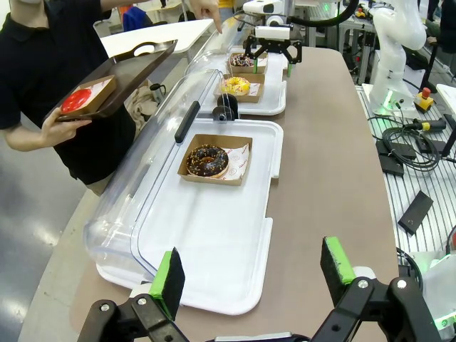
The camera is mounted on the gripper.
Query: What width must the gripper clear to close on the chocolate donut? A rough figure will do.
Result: 4 inches
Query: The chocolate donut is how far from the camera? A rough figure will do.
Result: 22 inches
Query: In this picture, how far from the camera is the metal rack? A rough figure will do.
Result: 30 inches
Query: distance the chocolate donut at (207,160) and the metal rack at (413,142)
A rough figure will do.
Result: 30 inches
